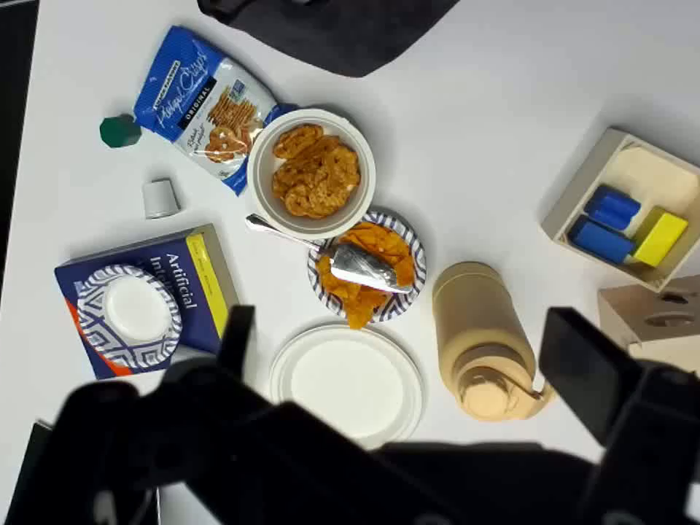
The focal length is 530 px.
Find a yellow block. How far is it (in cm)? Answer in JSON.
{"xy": [660, 236], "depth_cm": 60.6}
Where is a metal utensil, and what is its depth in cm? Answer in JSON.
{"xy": [364, 269], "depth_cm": 68.5}
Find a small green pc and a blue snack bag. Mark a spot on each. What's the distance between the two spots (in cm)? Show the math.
Small green pc: at (119, 130), depth ≈ 67.8 cm
Blue snack bag: at (205, 101), depth ≈ 66.1 cm
Offset across the image ≈ 11.5 cm
Depth offset = 67.8 - 66.1 = 1.7 cm
Distance = √(offset across the image² + depth offset²) = √(11.5² + 1.7²) = 11.6 cm
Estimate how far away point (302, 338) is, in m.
0.758
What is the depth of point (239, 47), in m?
0.659
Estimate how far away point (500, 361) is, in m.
0.478
